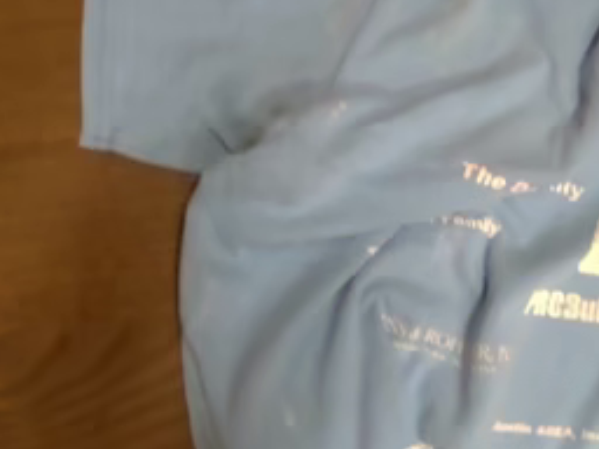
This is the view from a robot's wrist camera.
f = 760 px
**Question:** Could you estimate how far point (111, 50) is from the camera (centimetres)? A rough figure will do. Use a full sentence.
**Answer:** From where the picture was taken, point (111, 50) is about 37 centimeters away.

**Question:** Could you estimate how far point (66, 40) is from the camera (centimetres)? A rough figure will do. Use a full sentence.
**Answer:** Point (66, 40) has a depth from the camera of 37 centimeters.

**Question:** what's the real distance point (111, 50) to point (195, 286)
Measure in centimetres. A rough figure will do. Use a full sentence.
**Answer:** A straight line from point (111, 50) to point (195, 286) would be 12 centimeters long.

